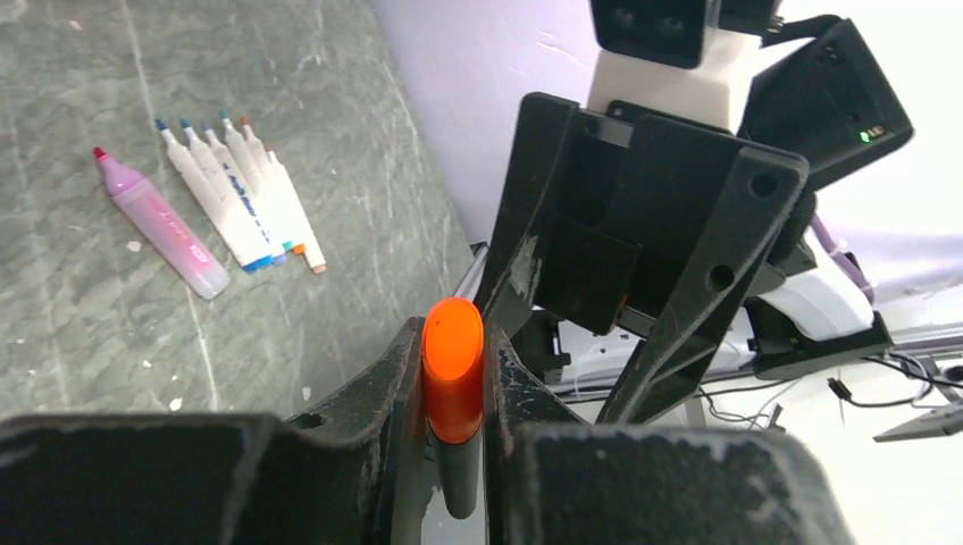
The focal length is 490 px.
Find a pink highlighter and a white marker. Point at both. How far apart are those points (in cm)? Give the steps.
Pink highlighter: at (135, 195), depth ≈ 27.5 cm
White marker: at (249, 252), depth ≈ 34.7 cm
Offset in the image plane ≈ 4.3 cm
Depth offset = 34.7 − 27.5 = 7.2 cm
Straight-line distance = √(offset in the image plane² + depth offset²) = √(4.3² + 7.2²) = 8.4 cm
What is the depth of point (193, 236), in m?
0.305
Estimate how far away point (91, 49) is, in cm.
28.5
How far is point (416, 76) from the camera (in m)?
0.728
